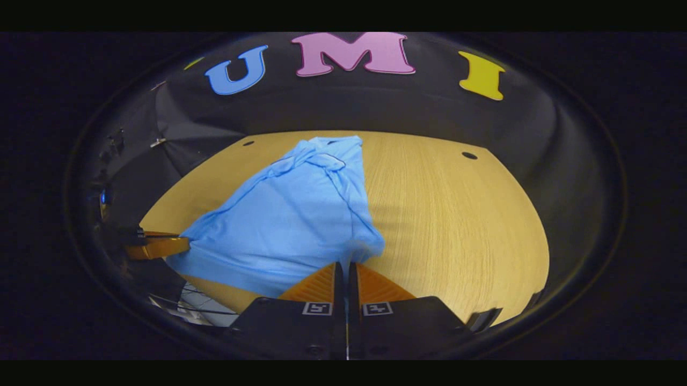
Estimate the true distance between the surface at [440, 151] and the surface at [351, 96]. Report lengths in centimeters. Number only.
37.7
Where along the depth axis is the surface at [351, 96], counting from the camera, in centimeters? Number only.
44.2
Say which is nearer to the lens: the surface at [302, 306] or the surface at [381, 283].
surface at [302, 306]
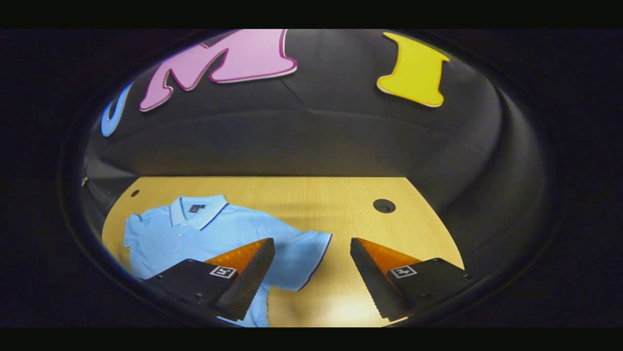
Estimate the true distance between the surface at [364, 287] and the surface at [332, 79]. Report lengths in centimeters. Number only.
39.4
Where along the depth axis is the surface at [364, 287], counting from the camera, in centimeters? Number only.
16.1
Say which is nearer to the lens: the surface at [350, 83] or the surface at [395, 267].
surface at [395, 267]
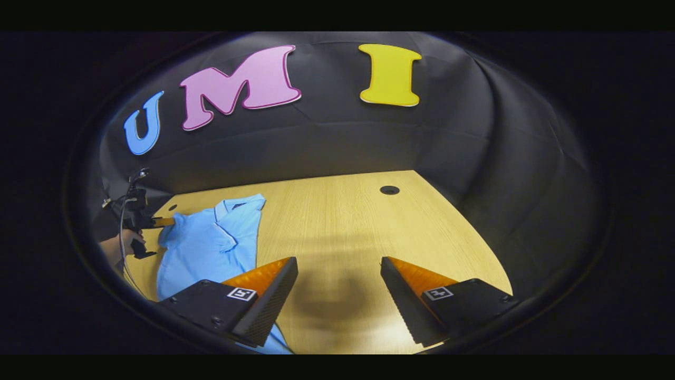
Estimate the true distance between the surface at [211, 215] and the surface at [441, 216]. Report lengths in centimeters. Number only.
65.6
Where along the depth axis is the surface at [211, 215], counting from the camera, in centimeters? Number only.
37.8
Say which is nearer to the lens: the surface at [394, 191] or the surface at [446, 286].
surface at [446, 286]
